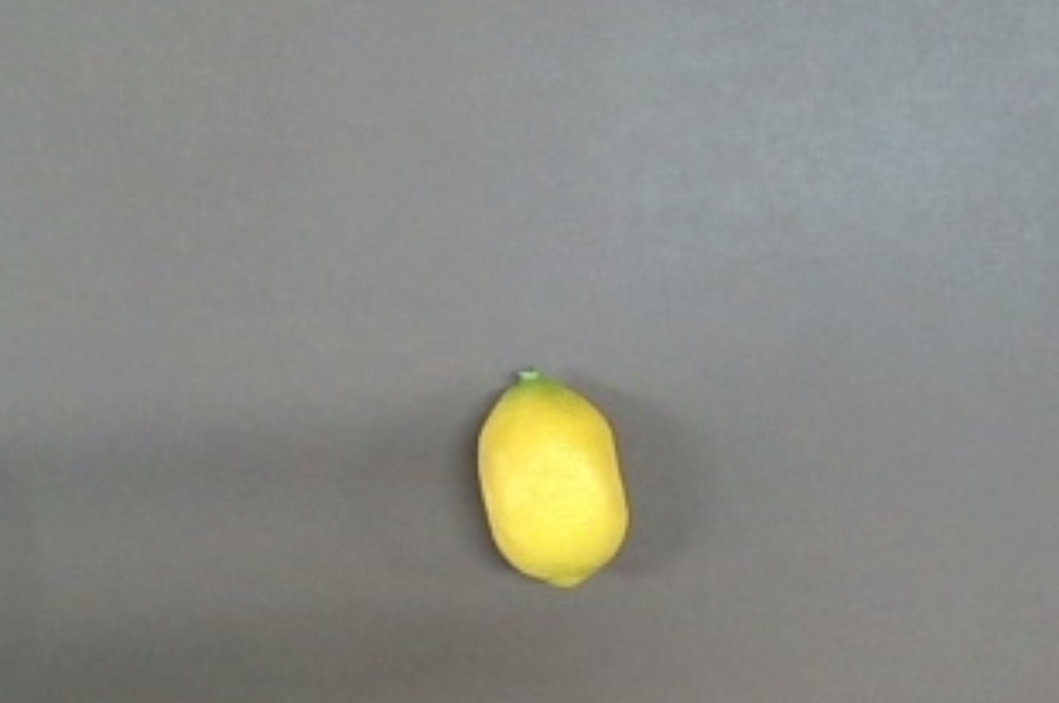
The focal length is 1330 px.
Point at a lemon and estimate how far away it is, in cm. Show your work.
Location: (555, 489)
Edge pixels: (529, 369), (572, 586)
Apparent span = sqrt((572 - 529)^2 + (586 - 369)^2) = 221 px
Actual span ≈ 9.5 cm
Distance from the camera = focal length * actual span / apparent span = 1330 * 9.5 / 221 = 57.2 cm
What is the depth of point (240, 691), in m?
0.619
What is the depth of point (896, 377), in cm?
58.5
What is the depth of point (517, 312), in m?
0.585
